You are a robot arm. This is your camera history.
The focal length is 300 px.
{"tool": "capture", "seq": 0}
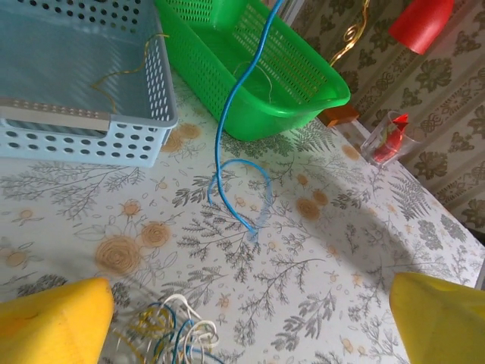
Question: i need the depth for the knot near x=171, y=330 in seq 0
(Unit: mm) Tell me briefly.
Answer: 254 millimeters.

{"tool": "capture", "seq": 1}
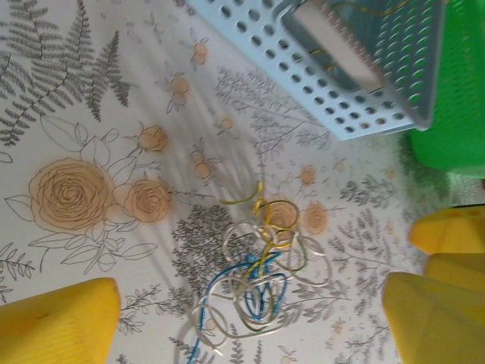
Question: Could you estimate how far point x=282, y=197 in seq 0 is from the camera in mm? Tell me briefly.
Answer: It's roughly 419 millimeters from the lens.

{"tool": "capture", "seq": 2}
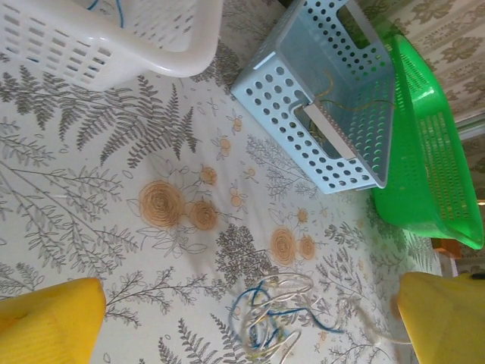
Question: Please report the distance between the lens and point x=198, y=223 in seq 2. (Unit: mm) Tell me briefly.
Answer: It's about 262 millimeters away.

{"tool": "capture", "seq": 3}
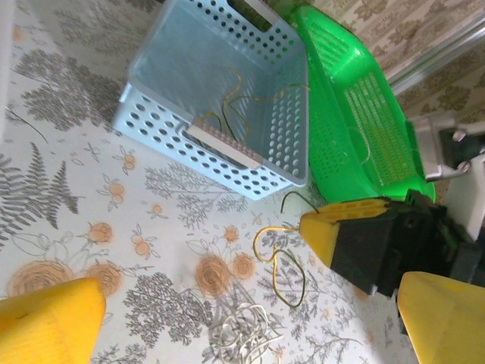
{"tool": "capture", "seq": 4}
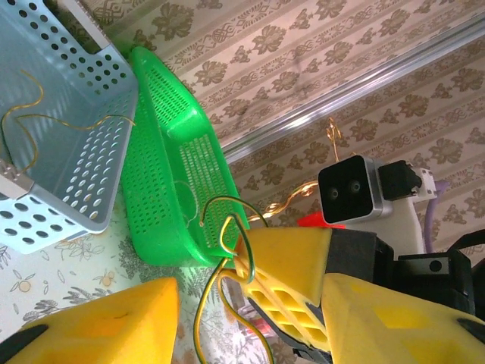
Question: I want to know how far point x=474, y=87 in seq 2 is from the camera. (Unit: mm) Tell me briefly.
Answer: Roughly 693 millimeters from the viewpoint.

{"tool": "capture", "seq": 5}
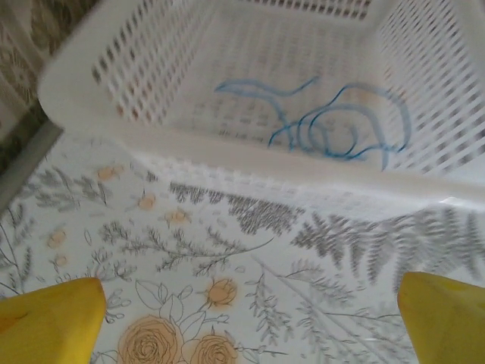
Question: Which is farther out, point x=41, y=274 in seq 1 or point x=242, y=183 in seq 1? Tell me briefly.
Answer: Point x=242, y=183 in seq 1, it's more distant.

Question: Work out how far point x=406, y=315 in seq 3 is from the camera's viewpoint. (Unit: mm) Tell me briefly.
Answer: I'd estimate 91 millimeters.

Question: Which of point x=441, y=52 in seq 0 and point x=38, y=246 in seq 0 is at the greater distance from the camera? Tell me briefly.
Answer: My answer is point x=441, y=52 in seq 0.

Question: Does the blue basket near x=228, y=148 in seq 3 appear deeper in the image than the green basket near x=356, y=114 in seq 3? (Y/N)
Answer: N

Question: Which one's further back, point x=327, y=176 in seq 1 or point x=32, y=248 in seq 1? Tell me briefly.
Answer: Point x=327, y=176 in seq 1 is more distant.

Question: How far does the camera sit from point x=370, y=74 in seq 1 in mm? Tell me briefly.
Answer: I'd estimate 195 millimeters.

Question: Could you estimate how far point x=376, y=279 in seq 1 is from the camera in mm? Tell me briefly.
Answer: Point x=376, y=279 in seq 1 sits about 299 millimeters away.

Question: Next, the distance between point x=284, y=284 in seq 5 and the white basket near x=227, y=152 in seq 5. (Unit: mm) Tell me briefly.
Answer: ~118 millimeters

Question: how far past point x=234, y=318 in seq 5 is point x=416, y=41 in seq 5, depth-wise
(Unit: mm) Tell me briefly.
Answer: My estimate is 75 millimeters.

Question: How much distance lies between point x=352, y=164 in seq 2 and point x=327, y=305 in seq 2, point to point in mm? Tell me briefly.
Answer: Somewhere around 168 millimeters.

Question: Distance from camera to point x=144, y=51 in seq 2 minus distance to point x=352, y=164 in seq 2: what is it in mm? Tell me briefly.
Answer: Approximately -194 millimeters.

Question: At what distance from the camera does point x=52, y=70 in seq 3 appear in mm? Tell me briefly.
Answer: Its depth is about 286 millimeters.

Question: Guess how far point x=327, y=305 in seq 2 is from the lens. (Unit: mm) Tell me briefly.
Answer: Close to 347 millimeters.

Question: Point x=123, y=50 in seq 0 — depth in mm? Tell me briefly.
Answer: Its depth is about 462 millimeters.

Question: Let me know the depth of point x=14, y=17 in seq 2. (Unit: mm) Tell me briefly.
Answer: 142 millimeters from the camera.

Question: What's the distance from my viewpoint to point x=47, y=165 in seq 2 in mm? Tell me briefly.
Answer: Maybe 197 millimeters.

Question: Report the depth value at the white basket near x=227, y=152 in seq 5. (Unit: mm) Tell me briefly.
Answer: About 137 millimeters.

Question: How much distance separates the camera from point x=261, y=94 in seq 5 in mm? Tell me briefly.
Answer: It's roughly 303 millimeters from the lens.

